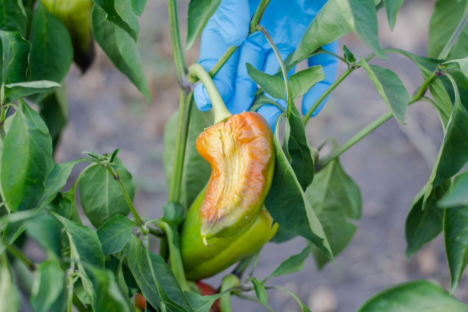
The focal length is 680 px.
- closest between the small green pepper at (220, 246) and the green leaf at (293, 202): The green leaf.
- sensor-to-pixel (20, 200) distance: 42.7 centimetres.
- camera-nearest of the damaged pepper at (235, 173) and the dark leaf at (119, 49): The damaged pepper.
- depth separation pixel (254, 167) to pixel (226, 84): 13.7 centimetres.
- farther from camera (pixel (246, 171) vs the plant stem at (370, 127)): The plant stem at (370, 127).
- true distance the dark leaf at (119, 49) to the small green pepper at (220, 246): 17.4 centimetres.
- the damaged pepper at (235, 173) distance from the green leaf at (293, 202): 4.3 centimetres.
